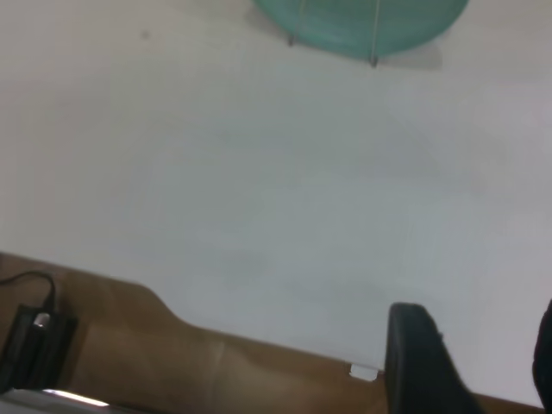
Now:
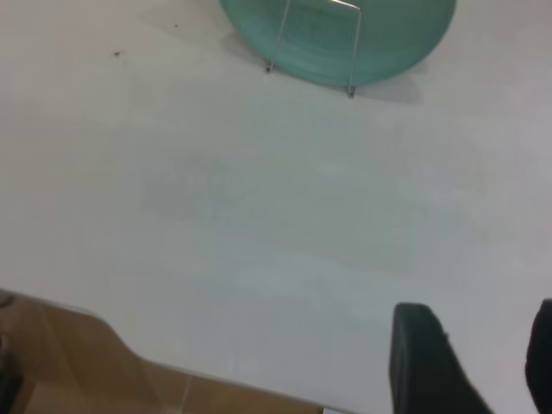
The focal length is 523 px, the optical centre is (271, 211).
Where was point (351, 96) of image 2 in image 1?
[374, 65]
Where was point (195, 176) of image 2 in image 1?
[225, 154]
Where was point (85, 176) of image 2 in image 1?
[125, 158]
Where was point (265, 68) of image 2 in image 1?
[287, 41]
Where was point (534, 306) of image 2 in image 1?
[547, 269]
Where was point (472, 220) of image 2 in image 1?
[491, 187]
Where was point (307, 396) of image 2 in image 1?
[334, 354]
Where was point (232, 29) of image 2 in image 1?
[255, 1]
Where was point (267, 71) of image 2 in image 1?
[290, 43]
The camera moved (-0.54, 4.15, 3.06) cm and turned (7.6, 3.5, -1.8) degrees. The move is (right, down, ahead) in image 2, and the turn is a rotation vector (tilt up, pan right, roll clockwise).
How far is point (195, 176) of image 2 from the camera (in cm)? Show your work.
Same point in image 1: (225, 154)
Lens distortion: small
With the camera's turn undone = (225, 154) rotated by (-7.6, -3.5, 1.8) degrees = (194, 222)
Parallax in y = 222 - 176 = 46 px
Pixels from centre = 222 - 211 = 11 px
Depth = (focal length * move down - pixels from centre * move ahead) / parallax = (523 * 4.15 - 11 * 3.06) / 46 = (2170.45 - 33.66) / 46 = 2136.79 / 46 = 46.5 cm
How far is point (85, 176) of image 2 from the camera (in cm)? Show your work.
Same point in image 1: (125, 158)
Lens distortion: small
With the camera's turn undone = (125, 158) rotated by (-7.6, -3.5, 1.8) degrees = (91, 222)
Parallax in y = 222 - 176 = 46 px
Pixels from centre = 222 - 211 = 11 px
Depth = (focal length * move down - pixels from centre * move ahead) / parallax = (523 * 4.15 - 11 * 3.06) / 46 = (2170.45 - 33.66) / 46 = 2136.79 / 46 = 46.5 cm
